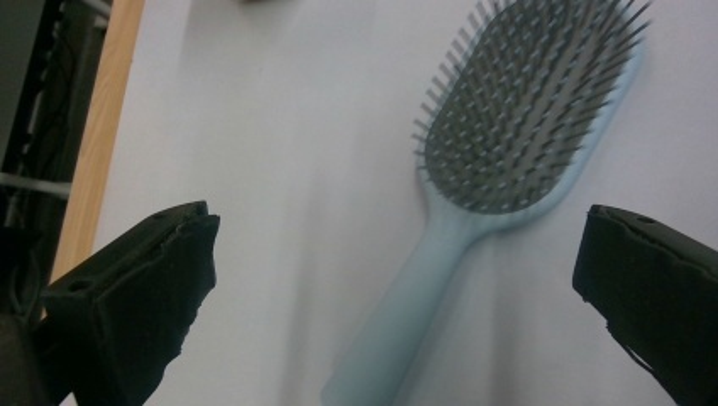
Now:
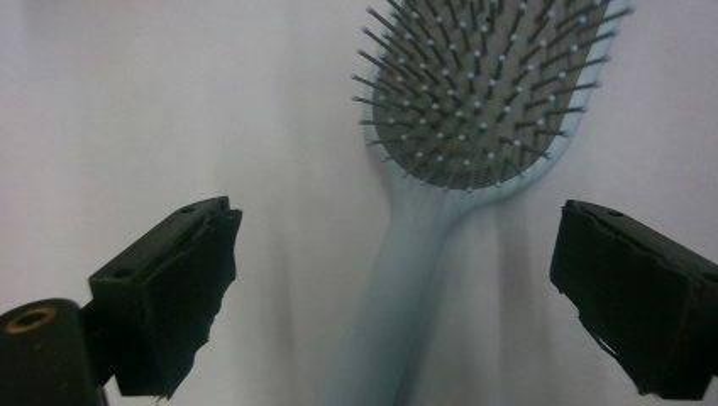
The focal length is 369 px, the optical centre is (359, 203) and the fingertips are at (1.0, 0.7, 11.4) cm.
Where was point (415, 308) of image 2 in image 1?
[428, 313]
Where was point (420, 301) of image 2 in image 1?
[434, 307]
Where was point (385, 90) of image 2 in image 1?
[435, 133]
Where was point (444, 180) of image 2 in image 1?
[469, 203]
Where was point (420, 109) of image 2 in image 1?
[458, 147]
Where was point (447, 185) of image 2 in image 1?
[471, 207]
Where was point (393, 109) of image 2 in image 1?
[439, 145]
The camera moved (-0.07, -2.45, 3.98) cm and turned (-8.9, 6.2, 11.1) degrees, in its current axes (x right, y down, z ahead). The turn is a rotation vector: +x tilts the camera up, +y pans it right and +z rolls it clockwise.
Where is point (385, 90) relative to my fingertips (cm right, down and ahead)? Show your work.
In image 1: (435, 133)
Lens distortion: small
With the camera's turn undone = (435, 133) rotated by (8.9, -6.2, -11.1) degrees = (376, 63)
Parallax in y = 63 - 90 = -27 px
Pixels from centre = 63 - 203 = -140 px
Depth = (focal length * move down - pixels from centre * move ahead) / parallax = (369 * (-2.45) - (-140) * 3.98) / (-27) = (-904.05 - (-557.2)) / (-27) = -346.85 / (-27) = 12.8 cm
Right of the camera = (x - centre x) * depth / focal length = (385 - 359) * 12.8 / 369 = 0.9 cm
Down from the camera = (y - centre y) * depth / focal length = (90 - 203) * 12.8 / 369 = -3.9 cm
Offset = (right, down, depth) - fingertips = (0.9, -3.9, 12.8) - (1.0, 0.7, 11.4) = (-0.1, -4.6, 1.4) cm
Between the fingers? no
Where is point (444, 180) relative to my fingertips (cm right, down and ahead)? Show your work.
In image 1: (469, 203)
Lens distortion: small
With the camera's turn undone = (469, 203) rotated by (8.9, -6.2, -11.1) degrees = (421, 129)
Parallax in y = 129 - 180 = -51 px
Pixels from centre = 129 - 203 = -74 px
Depth = (focal length * move down - pixels from centre * move ahead) / parallax = (369 * (-2.45) - (-74) * 3.98) / (-51) = (-904.05 - (-294.52)) / (-51) = -609.53 / (-51) = 12.0 cm
Right of the camera = (x - centre x) * depth / focal length = (444 - 359) * 12.0 / 369 = 2.8 cm
Down from the camera = (y - centre y) * depth / focal length = (180 - 203) * 12.0 / 369 = -0.7 cm
Offset = (right, down, depth) - fingertips = (2.8, -0.7, 12.0) - (1.0, 0.7, 11.4) = (1.8, -1.4, 0.6) cm
Between the fingers? maybe
